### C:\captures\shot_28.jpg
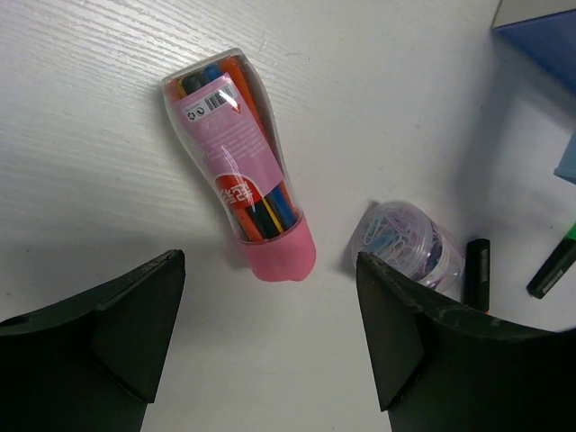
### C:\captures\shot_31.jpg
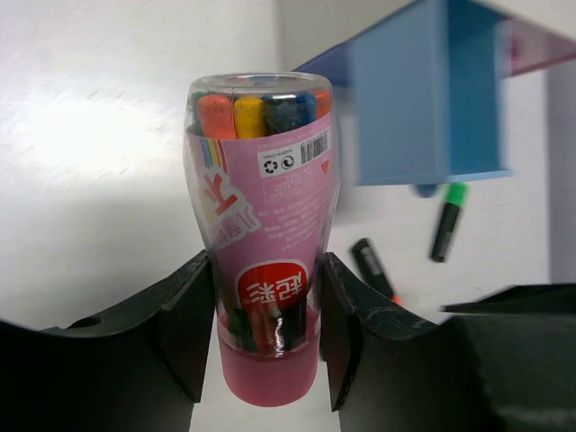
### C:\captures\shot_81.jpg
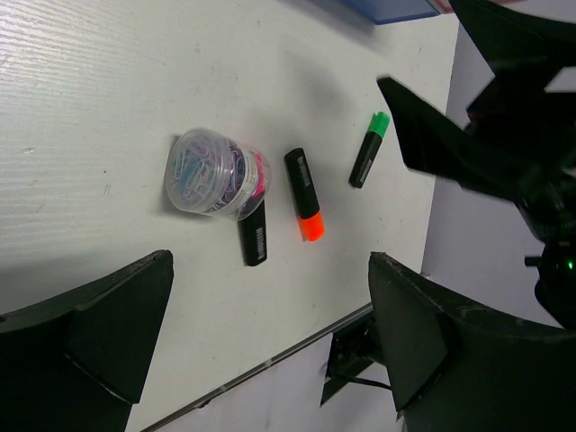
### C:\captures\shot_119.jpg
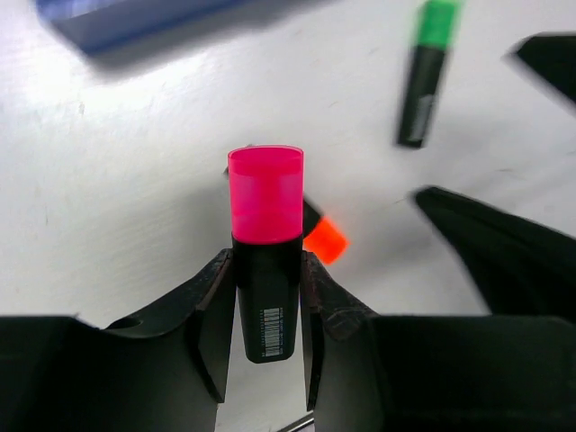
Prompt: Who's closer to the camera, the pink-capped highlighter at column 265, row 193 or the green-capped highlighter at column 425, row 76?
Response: The pink-capped highlighter

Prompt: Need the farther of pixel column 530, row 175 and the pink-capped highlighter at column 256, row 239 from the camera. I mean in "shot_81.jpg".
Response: The pink-capped highlighter at column 256, row 239

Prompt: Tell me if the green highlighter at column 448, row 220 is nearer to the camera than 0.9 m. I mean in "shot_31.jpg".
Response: Yes

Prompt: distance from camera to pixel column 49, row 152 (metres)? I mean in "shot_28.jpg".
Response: 0.172 m

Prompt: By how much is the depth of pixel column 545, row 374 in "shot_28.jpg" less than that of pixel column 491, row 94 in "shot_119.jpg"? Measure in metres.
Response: 0.248 m

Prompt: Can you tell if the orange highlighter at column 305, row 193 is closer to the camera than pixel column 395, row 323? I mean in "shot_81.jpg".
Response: No

